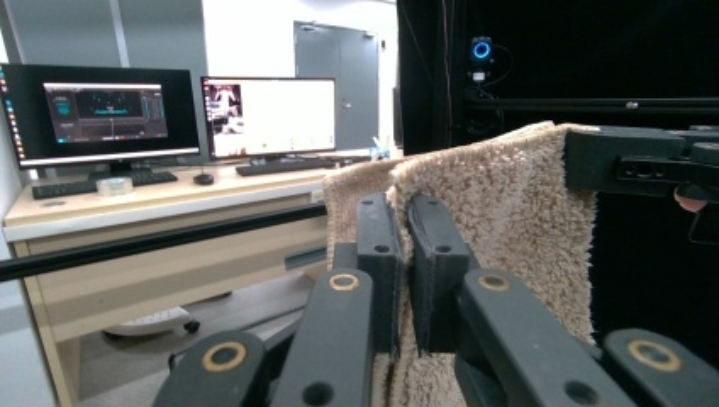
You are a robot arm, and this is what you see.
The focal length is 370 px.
estimated depth of pixel <43, 194> - 118 centimetres
pixel <694, 306> camera range - 97 centimetres
camera range gap pixel <207, 53> over pixel <436, 36> - 42 centimetres
pixel <260, 163> depth estimate - 171 centimetres
pixel <234, 144> depth (from camera) - 165 centimetres
estimated depth of pixel <114, 105> - 140 centimetres
